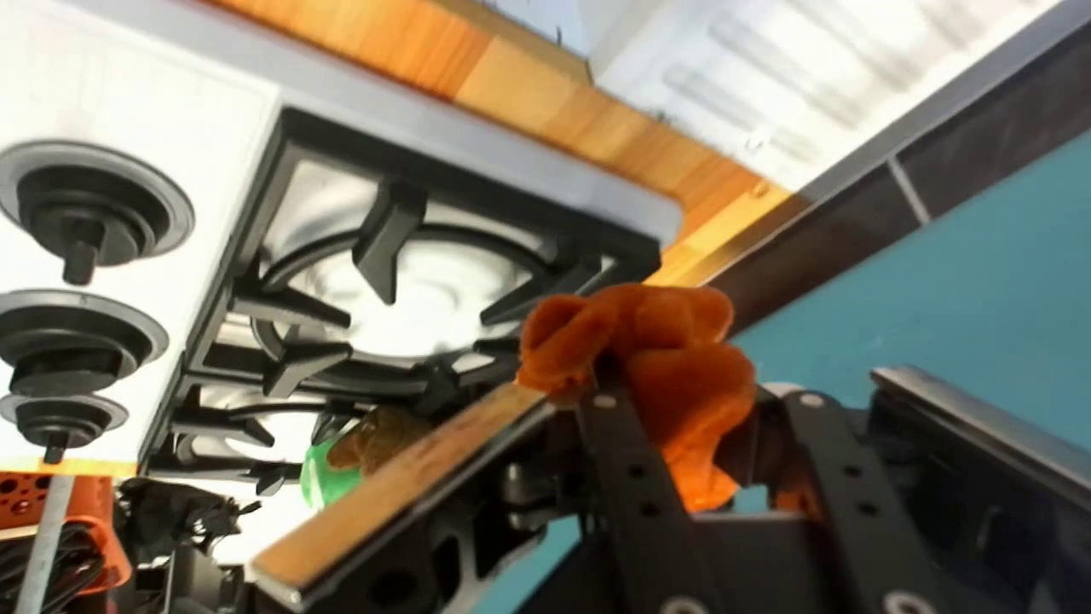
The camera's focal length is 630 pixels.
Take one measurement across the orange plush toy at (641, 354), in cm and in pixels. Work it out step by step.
Physical span ≈ 5.2 cm
Edge pixels: (563, 296), (737, 425)
Span in pixels = √((737 - 563)² + (425 - 296)²) = 217 px
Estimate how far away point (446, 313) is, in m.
0.239
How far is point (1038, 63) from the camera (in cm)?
19.0
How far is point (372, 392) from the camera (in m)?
0.285
